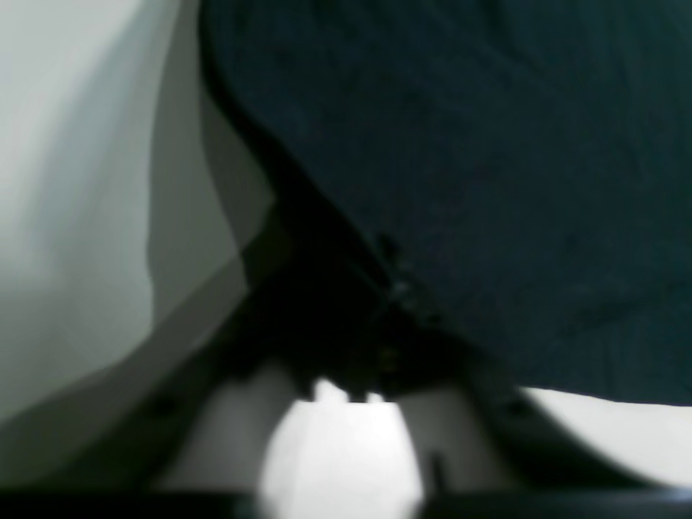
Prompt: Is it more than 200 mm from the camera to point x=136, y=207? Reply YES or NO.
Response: NO

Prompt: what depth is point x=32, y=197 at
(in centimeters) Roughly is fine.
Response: approximately 9 cm

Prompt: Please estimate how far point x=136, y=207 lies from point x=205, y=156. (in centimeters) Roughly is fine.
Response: approximately 2 cm

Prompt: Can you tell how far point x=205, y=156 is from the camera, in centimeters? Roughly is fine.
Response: approximately 10 cm

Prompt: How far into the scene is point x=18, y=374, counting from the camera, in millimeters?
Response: approximately 84 mm

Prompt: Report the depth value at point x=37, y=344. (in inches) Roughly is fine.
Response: approximately 3 in

